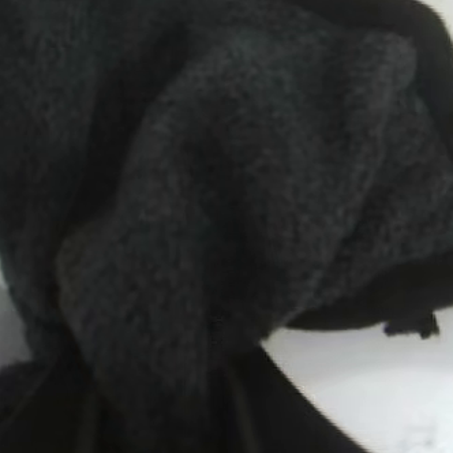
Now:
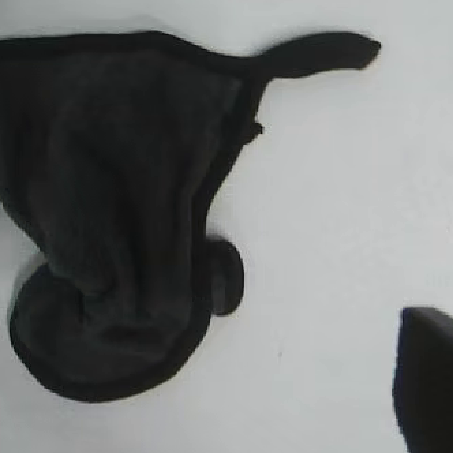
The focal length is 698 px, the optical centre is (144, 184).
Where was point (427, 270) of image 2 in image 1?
out of view
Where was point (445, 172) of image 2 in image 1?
out of view
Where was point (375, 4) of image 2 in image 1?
out of view
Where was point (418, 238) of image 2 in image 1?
out of view
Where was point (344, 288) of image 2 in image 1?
out of view
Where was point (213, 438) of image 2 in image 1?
out of view
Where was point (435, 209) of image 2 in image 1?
out of view
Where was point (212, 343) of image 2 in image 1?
out of view
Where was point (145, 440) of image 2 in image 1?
out of view
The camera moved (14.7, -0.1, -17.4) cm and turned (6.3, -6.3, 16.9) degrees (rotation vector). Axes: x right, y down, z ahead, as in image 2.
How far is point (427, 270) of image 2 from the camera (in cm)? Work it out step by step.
In image 1: out of view, so can't triangulate
Depth by eye: about 25.2 cm
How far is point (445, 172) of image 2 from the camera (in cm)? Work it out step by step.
In image 1: out of view, so can't triangulate
Depth by eye: about 24.9 cm
